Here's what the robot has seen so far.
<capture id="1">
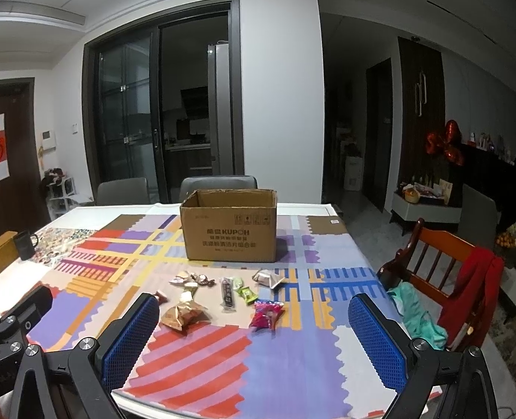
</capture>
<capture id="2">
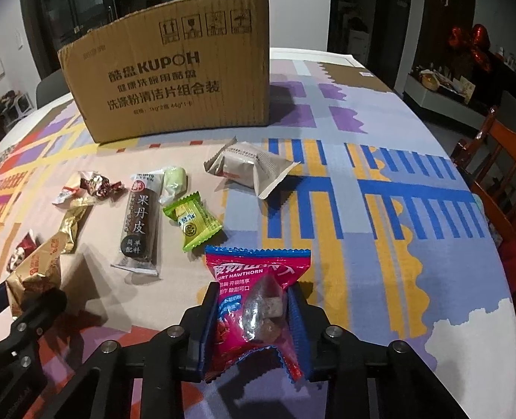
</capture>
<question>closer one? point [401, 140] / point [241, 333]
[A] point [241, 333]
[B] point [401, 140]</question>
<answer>A</answer>
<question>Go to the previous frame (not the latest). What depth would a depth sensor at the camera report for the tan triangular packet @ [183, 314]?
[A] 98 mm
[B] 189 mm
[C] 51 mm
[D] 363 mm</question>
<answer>D</answer>
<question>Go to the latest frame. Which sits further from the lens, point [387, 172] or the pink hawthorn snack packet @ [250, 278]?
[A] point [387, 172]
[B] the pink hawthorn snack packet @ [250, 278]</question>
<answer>A</answer>
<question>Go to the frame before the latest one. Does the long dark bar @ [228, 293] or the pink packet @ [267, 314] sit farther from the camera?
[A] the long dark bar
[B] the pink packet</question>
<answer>A</answer>
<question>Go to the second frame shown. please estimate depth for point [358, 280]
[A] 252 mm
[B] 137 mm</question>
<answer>B</answer>
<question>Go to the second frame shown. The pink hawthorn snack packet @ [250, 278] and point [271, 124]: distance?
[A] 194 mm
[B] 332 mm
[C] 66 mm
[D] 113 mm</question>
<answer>A</answer>
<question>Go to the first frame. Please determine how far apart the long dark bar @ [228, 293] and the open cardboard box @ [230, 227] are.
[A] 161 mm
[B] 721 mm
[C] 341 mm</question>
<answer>A</answer>
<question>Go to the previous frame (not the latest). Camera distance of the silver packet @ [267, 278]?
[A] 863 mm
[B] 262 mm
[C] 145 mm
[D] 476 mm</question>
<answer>D</answer>
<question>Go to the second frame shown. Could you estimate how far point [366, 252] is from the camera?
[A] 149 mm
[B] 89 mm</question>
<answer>A</answer>
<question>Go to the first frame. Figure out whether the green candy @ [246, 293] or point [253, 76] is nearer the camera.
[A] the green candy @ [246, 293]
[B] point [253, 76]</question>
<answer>A</answer>
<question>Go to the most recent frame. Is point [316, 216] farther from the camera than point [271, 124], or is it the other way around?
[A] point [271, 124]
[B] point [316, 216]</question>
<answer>A</answer>
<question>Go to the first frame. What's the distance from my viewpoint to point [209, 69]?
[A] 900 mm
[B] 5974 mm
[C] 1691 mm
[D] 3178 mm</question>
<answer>C</answer>
